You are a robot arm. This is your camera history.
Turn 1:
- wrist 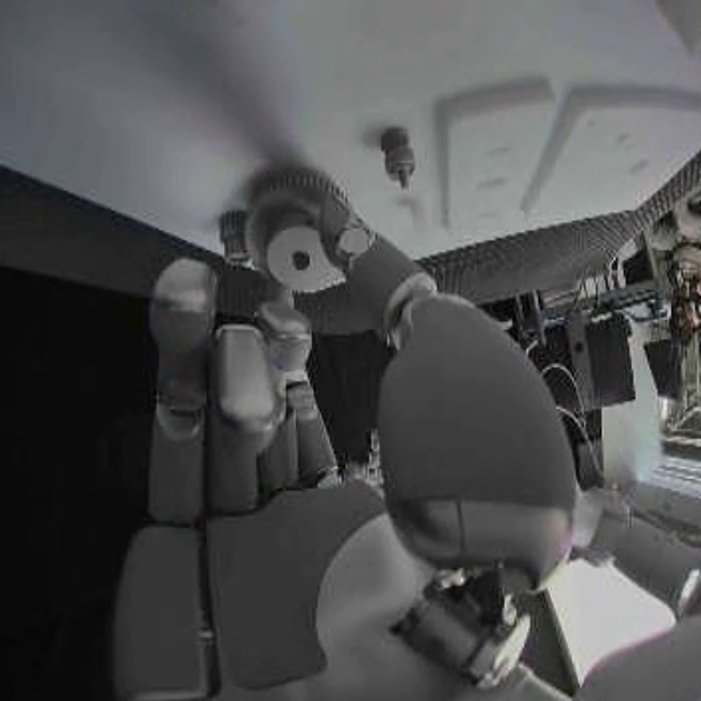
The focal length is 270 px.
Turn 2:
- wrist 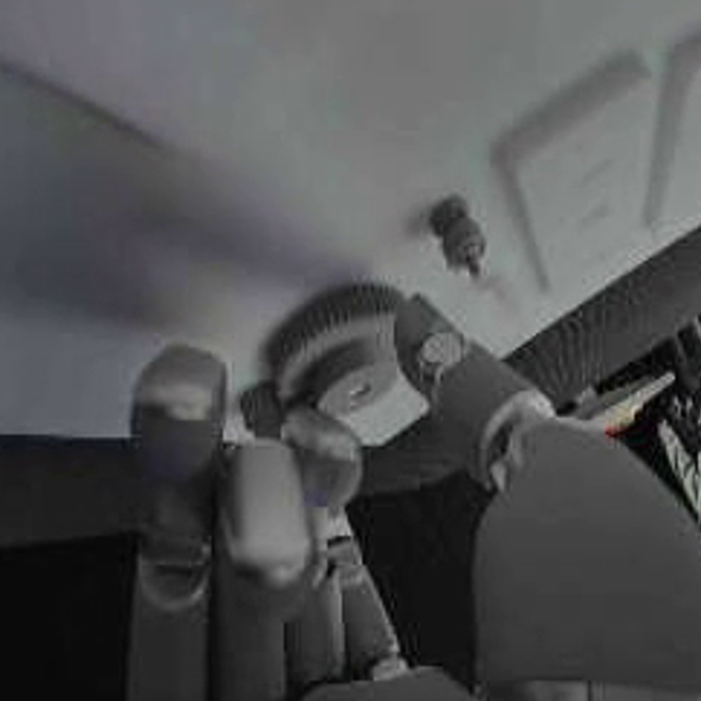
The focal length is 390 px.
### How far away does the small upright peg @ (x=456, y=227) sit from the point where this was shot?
4.6 inches

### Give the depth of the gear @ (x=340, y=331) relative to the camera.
5.3 inches

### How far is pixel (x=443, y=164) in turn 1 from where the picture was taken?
4.7 inches

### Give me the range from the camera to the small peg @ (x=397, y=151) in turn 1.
3.9 inches

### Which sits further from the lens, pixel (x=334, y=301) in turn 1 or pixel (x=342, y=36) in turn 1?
Pixel (x=334, y=301) in turn 1

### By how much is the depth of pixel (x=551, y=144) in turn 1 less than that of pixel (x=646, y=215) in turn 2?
2.3 inches

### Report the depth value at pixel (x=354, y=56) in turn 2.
2.9 inches

